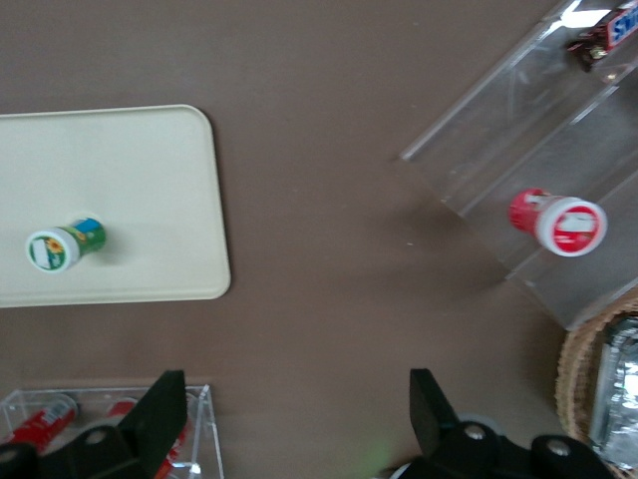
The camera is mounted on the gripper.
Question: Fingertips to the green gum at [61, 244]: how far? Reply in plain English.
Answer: The Euclidean distance from the gripper fingertips to the green gum at [61, 244] is 43.3 centimetres.

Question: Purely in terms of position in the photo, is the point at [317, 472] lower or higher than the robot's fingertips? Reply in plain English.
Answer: In the photo, the point at [317, 472] appears lower than the robot's fingertips.

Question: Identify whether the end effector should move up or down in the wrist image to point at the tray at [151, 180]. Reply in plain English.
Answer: To face the tray at [151, 180] head-on, the arm should shift in its camera frame up.

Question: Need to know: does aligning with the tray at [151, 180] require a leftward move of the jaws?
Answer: yes

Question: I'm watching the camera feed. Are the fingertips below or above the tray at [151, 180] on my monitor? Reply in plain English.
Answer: In the 2D image, the fingertips are below the tray at [151, 180].

